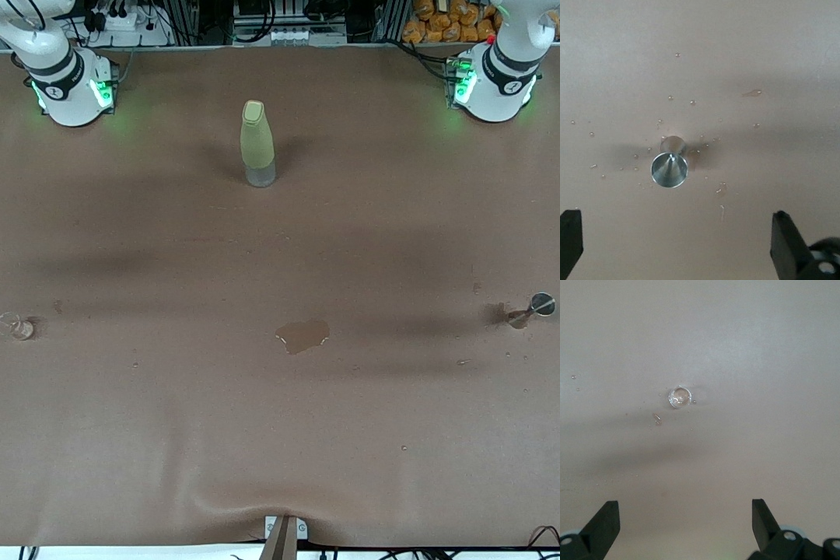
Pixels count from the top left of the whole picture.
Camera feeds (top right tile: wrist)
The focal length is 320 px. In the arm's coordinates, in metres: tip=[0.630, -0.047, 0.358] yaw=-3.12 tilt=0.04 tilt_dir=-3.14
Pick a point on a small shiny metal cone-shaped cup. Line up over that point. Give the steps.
Small shiny metal cone-shaped cup: at (670, 167)
Where the gripper would land: (683, 125)
Offset right in the image ≈ -0.017 m
Offset up in the image ≈ -0.043 m
Image right, in the arm's axes = (cos(yaw), sin(yaw)) = (cos(-3.12), sin(-3.12)) = (-1.000, -0.022)
Image up, in the arm's axes = (-sin(yaw), cos(yaw)) = (0.022, -1.000)
Move = offset right · image right + offset up · image up = -0.017 · (-1.000, -0.022) + (-0.043) · (0.022, -1.000) = (0.016, 0.043) m
New position = tip + move = (0.630, -0.047) + (0.016, 0.043) = (0.646, -0.004) m
Distance to move = √(0.016² + 0.043²) = 0.046 m
Lined up to begin with (within 0.02 m)? 0.046 ≥ 0.02, so no
